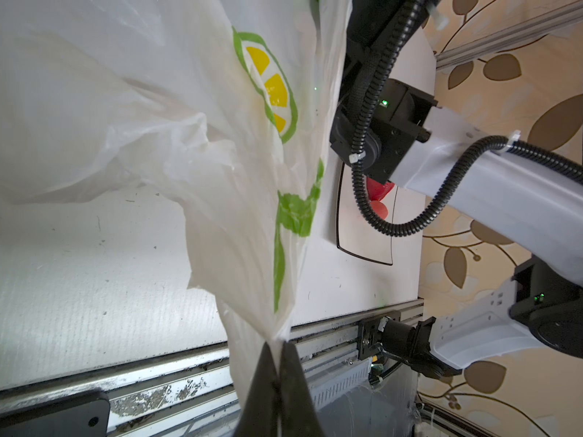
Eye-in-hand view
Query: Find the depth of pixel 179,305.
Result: 22.7 cm from the camera.
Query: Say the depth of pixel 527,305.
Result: Around 27.6 cm.
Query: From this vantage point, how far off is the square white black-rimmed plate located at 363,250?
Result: Close to 47.9 cm.
